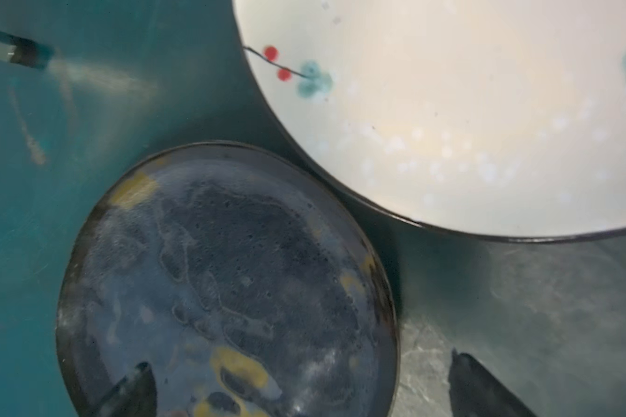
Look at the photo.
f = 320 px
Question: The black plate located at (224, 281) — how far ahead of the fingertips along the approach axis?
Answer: 2 in

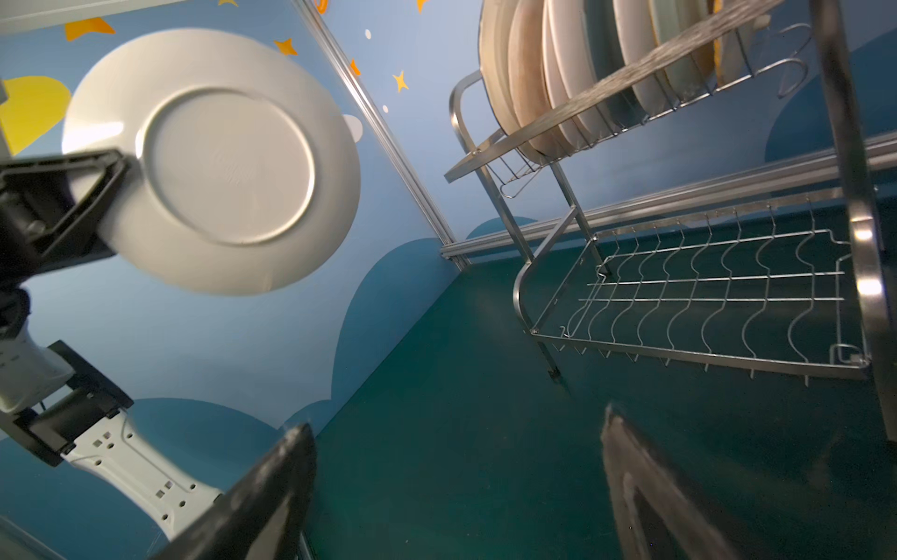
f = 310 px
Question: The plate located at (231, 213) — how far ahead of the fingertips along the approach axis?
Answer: 7 in

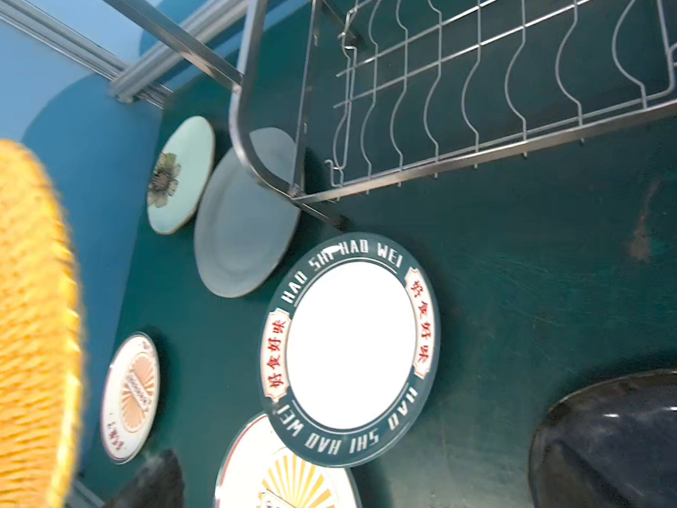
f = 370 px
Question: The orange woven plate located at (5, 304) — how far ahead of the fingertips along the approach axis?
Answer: 4 in

